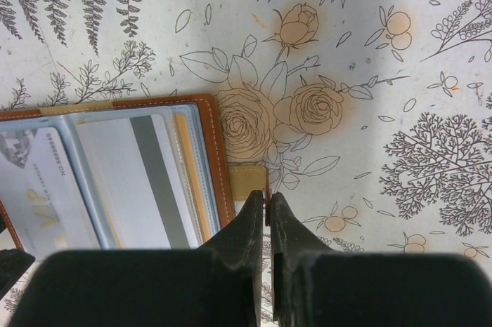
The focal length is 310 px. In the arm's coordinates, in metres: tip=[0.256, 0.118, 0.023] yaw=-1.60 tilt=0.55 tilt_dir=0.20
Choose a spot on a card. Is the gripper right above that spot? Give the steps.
Card: at (23, 155)
Spot straight below the gripper: (273, 182)
Gap right in the image ≈ -0.143 m
Gap up in the image ≈ 0.015 m
Image right, in the arm's axes = (cos(yaw), sin(yaw)) = (cos(-1.60), sin(-1.60)) = (-0.029, -1.000)
Image up, in the arm's axes = (-sin(yaw), cos(yaw)) = (1.000, -0.029)
Move = gap right · image right + gap up · image up = -0.143 · (-0.029, -1.000) + 0.015 · (1.000, -0.029) = (0.019, 0.143) m
Goal = tip + move = (0.256, 0.118) + (0.019, 0.143) = (0.275, 0.261) m
Length of the move = √(0.019² + 0.143²) = 0.144 m
Lined up (within 0.02 m)? 0.144 ≥ 0.02, so no
